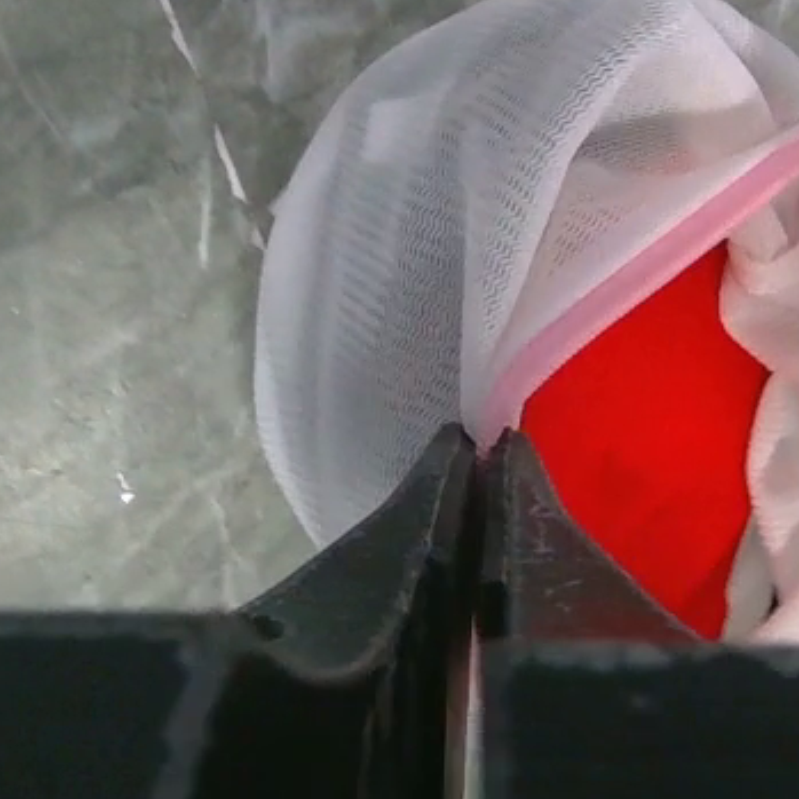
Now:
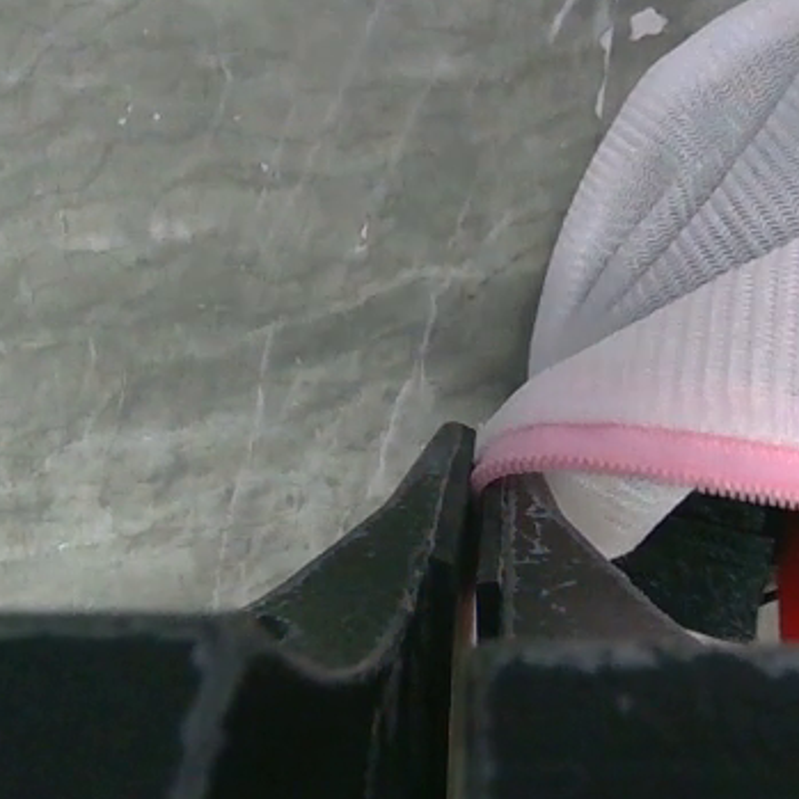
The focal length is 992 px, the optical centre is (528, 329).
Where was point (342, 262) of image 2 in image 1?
[120, 512]
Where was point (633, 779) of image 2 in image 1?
on the gripper
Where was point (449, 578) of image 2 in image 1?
on the gripper
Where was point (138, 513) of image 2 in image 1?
hidden
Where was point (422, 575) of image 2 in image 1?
on the gripper
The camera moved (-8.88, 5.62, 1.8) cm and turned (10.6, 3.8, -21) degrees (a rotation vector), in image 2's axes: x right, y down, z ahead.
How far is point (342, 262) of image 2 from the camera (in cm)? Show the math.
Match in image 1: (120, 512)
Lens distortion: small
Corrected for the turn = (120, 512) rotated by (-10.6, -3.8, 21) degrees = (-52, 529)
Parallax in x = -52 - 342 = -394 px
Pixels from centre = -52 - 528 = -580 px
Depth = (focal length * move right - pixels from centre * move ahead) / parallax = (992 * (-8.88) - (-580) * 1.8) / (-394) = (-8808.96 - (-1044)) / (-394) = -7764.96 / (-394) = 19.7 cm
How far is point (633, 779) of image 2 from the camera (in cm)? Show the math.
Match in image 1: it moves with the camera, so can't triangulate
Estimated depth ~ 3.1 cm
